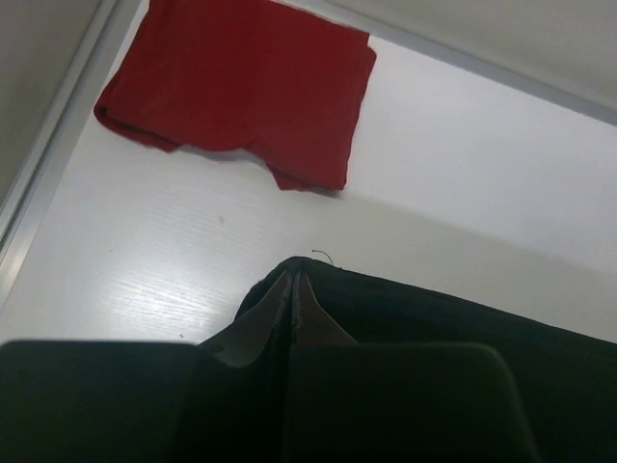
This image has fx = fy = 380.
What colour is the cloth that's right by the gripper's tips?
Very dark, almost black
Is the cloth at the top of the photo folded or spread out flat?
Folded
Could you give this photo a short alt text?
A robot gripper hovers above a pale surface with two pieces of cloth on it.
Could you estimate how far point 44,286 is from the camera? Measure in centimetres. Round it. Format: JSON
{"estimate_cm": 33}
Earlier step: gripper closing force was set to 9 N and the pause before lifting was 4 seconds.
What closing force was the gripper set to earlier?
9 N
